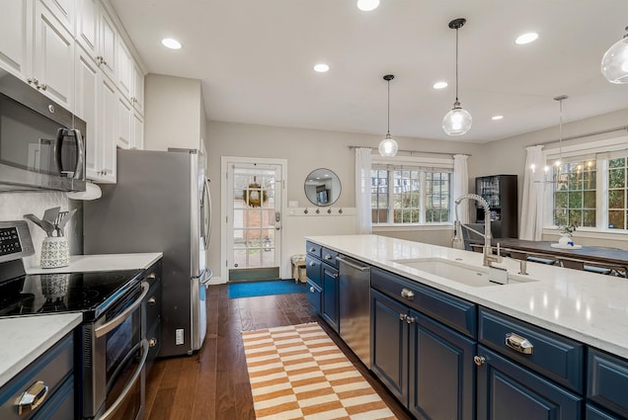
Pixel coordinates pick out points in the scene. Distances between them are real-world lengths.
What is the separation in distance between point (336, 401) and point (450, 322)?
1.00m

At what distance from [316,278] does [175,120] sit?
2.26 m

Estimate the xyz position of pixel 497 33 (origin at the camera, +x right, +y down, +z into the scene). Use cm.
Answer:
(148, -143, 240)

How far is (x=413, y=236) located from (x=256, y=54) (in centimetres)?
462

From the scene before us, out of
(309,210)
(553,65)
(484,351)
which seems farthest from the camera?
(309,210)

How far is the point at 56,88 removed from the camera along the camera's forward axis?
151 centimetres

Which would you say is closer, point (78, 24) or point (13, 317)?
point (13, 317)

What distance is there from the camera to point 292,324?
10.2ft

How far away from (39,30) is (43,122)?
0.53 metres

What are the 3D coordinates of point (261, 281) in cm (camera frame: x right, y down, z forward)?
(-88, 119, 498)

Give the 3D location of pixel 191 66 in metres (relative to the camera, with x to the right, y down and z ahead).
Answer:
(-1.24, -1.45, 3.01)

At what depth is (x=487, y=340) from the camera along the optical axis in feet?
3.81

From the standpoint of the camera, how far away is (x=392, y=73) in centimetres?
314

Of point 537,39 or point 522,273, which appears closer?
point 522,273

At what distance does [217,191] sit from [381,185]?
3.14 m

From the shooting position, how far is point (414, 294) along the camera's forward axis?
1.59 metres

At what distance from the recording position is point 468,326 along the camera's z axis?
1.25 metres

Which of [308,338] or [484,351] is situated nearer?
[484,351]

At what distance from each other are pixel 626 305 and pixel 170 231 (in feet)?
8.59

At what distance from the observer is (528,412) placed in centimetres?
100

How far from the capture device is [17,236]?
1541 mm

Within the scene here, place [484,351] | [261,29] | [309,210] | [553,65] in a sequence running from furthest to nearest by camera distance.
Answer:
[309,210] → [553,65] → [261,29] → [484,351]

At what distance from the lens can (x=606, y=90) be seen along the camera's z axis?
355 cm
